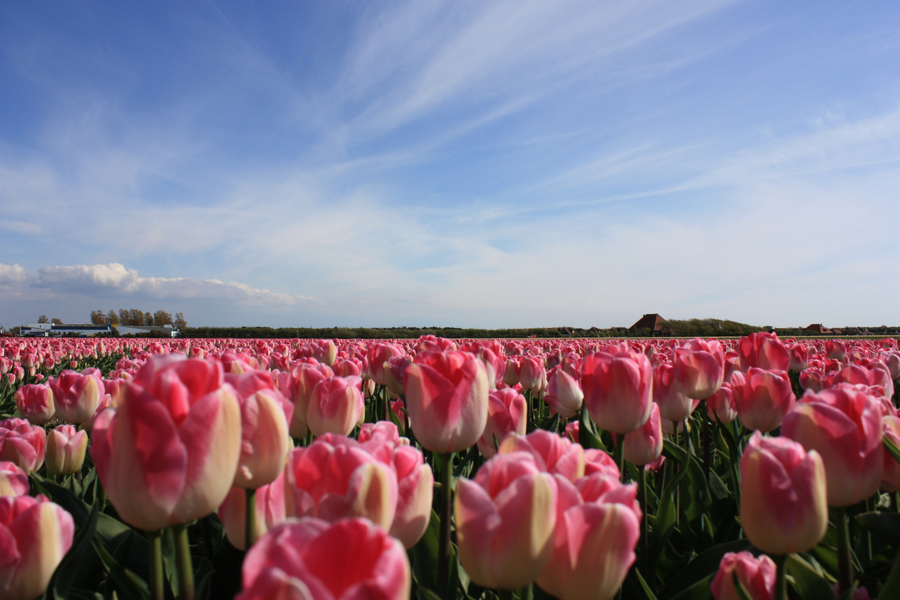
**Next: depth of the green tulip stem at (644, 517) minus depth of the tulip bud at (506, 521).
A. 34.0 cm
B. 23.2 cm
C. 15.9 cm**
B

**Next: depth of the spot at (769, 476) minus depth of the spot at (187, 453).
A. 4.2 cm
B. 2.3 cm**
A

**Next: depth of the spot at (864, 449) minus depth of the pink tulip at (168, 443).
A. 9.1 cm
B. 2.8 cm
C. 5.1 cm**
A

